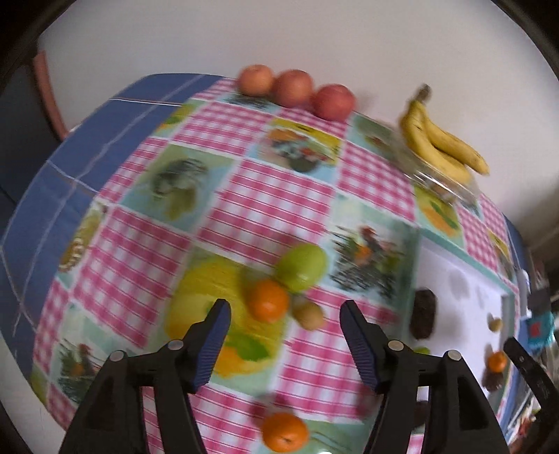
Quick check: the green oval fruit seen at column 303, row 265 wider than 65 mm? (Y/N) N
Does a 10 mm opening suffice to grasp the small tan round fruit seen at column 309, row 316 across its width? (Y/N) N
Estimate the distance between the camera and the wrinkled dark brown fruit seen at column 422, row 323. about 174 mm
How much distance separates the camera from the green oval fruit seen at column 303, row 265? about 174 mm
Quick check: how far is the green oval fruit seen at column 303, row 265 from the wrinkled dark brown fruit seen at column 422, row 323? about 139 mm
